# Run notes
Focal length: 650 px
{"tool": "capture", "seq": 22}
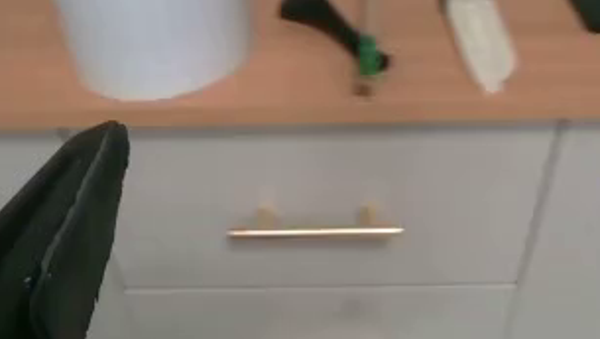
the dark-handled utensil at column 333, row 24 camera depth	19.9 in.
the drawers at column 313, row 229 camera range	21.3 in.
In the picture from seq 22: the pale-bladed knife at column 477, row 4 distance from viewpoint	20.8 in.
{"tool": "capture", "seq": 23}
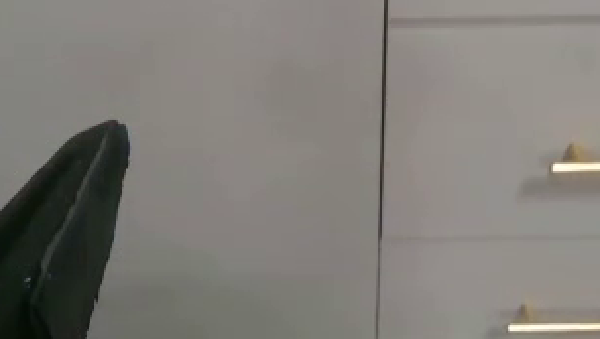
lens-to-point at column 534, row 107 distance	17.9 in.
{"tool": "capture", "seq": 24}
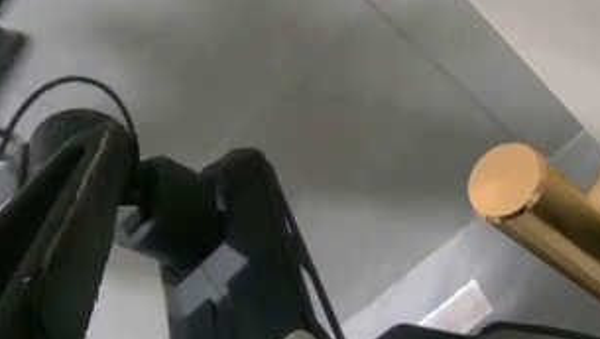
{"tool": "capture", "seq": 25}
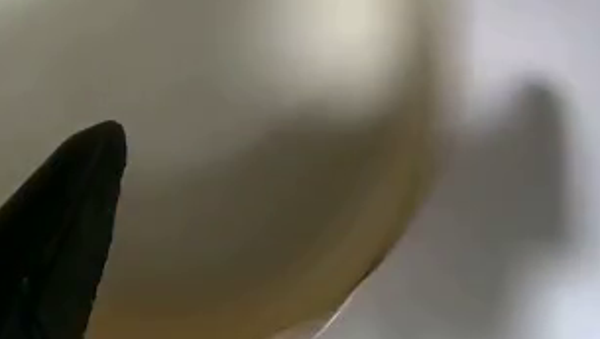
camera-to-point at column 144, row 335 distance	7.2 in.
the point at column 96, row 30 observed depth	7.9 in.
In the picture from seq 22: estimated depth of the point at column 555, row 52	19.4 in.
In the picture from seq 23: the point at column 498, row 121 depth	18.3 in.
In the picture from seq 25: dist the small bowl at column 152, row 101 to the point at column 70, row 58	1.2 in.
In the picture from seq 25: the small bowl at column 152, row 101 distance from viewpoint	7.6 in.
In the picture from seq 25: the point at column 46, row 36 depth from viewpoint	8.0 in.
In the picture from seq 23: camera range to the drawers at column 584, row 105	17.8 in.
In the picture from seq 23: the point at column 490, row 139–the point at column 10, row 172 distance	15.1 in.
